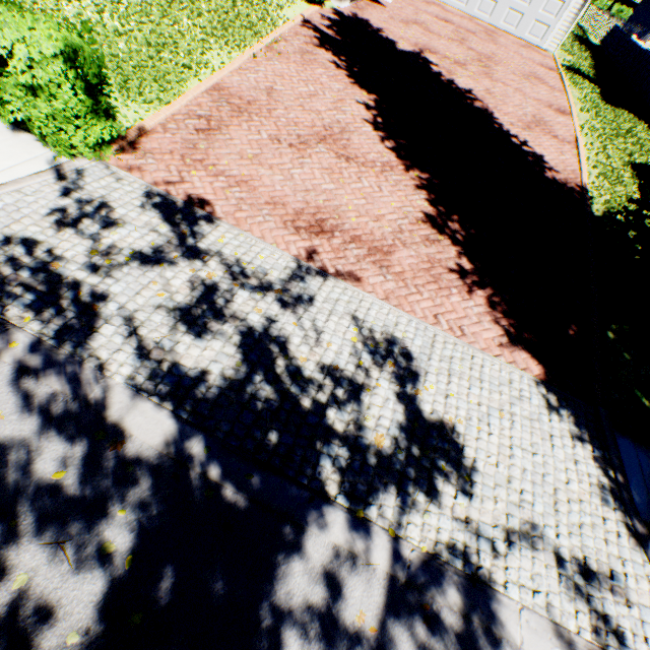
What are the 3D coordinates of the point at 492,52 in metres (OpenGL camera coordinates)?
(7.30, 11.92, -14.20)

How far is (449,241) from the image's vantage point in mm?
6914

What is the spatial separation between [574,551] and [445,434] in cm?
202

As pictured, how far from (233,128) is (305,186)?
7.28 feet

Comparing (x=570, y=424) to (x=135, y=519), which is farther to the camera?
(x=570, y=424)

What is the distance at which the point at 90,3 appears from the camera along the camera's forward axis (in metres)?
8.11

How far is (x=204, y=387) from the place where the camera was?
404cm

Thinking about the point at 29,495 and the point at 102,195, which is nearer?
the point at 29,495

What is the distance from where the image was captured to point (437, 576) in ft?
11.6

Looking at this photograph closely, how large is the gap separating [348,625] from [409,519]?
1189mm

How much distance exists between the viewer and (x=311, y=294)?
5.39 metres

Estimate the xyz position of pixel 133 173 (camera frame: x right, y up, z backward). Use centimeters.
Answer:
(-353, 280, -599)

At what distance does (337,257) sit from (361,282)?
0.67 m

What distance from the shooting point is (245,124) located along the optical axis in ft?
24.1

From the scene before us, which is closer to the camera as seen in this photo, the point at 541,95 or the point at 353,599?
the point at 353,599

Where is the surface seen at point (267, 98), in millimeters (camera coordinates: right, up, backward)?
(-1419, 5615, -8039)

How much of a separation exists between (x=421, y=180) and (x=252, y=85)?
16.0 feet

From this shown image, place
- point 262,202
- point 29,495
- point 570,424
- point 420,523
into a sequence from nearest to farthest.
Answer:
point 29,495 → point 420,523 → point 570,424 → point 262,202

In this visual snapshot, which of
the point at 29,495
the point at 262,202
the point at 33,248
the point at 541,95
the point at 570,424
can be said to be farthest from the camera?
the point at 541,95

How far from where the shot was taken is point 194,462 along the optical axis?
3568 mm

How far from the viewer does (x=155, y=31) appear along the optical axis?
26.9 ft

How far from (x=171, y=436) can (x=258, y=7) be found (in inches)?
513

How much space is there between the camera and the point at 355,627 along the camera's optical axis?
314 centimetres
